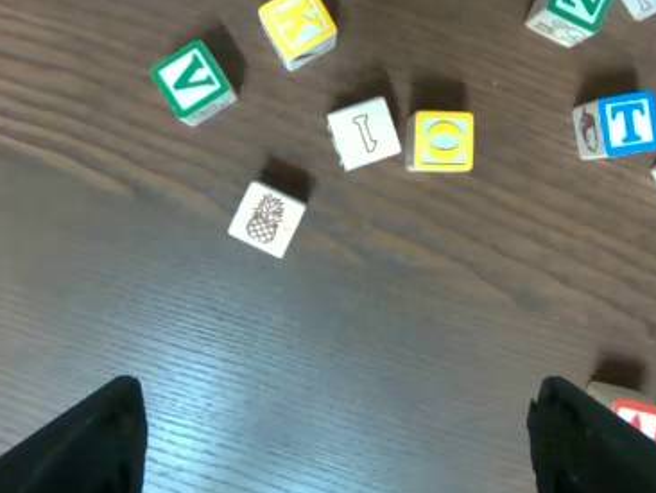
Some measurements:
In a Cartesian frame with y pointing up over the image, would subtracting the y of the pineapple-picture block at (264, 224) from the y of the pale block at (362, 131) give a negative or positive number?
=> Positive
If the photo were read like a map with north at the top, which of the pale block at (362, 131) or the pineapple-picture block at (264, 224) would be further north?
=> The pale block
